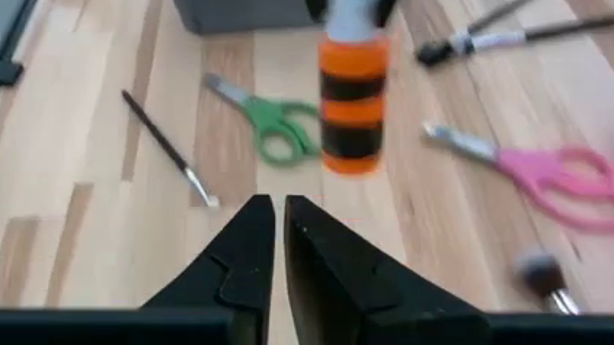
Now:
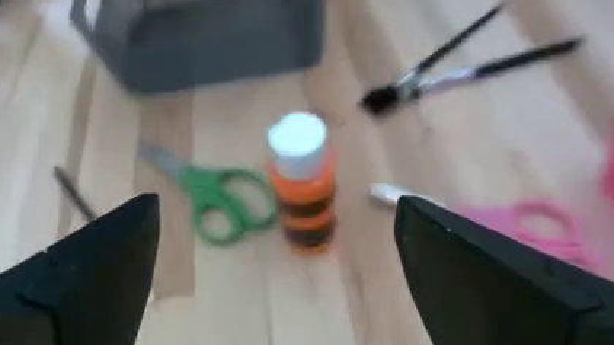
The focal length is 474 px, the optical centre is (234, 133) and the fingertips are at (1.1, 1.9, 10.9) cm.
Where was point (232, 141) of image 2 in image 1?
[292, 79]
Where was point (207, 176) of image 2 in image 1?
[269, 107]
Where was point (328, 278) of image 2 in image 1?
[377, 196]
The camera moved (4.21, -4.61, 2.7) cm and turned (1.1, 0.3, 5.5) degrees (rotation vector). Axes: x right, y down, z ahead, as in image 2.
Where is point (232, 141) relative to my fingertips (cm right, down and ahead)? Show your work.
In image 1: (292, 79)
Lens distortion: small
Corrected for the turn = (292, 79) rotated by (-1.1, -0.3, -5.5) degrees = (284, 83)
Shift in y = 83 - 141 = -58 px
Pixels from centre = 83 - 133 = -50 px
Depth = (focal length * move down - pixels from centre * move ahead) / shift = (474 * (-4.61) - (-50) * 2.7) / (-58) = (-2185.14 - (-135)) / (-58) = -2050.14 / (-58) = 35.3 cm
Right of the camera = (x - centre x) * depth / focal length = (232 - 234) * 35.3 / 474 = -0.1 cm
Down from the camera = (y - centre y) * depth / focal length = (141 - 133) * 35.3 / 474 = 0.6 cm
Offset = (right, down, depth) - fingertips = (-0.1, 0.6, 35.3) - (1.1, 1.9, 10.9) = (-1.2, -1.3, 24.4) cm
Between the fingers? no
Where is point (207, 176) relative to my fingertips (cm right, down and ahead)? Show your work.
In image 1: (269, 107)
Lens distortion: small
Corrected for the turn = (269, 107) rotated by (-1.1, -0.3, -5.5) degrees = (264, 113)
Shift in y = 113 - 176 = -63 px
Pixels from centre = 113 - 133 = -20 px
Depth = (focal length * move down - pixels from centre * move ahead) / shift = (474 * (-4.61) - (-20) * 2.7) / (-63) = (-2185.14 - (-54)) / (-63) = -2131.14 / (-63) = 33.8 cm
Right of the camera = (x - centre x) * depth / focal length = (207 - 234) * 33.8 / 474 = -1.9 cm
Down from the camera = (y - centre y) * depth / focal length = (176 - 133) * 33.8 / 474 = 3.1 cm
Offset = (right, down, depth) - fingertips = (-1.9, 3.1, 33.8) - (1.1, 1.9, 10.9) = (-3.0, 1.2, 22.9) cm
Between the fingers? no
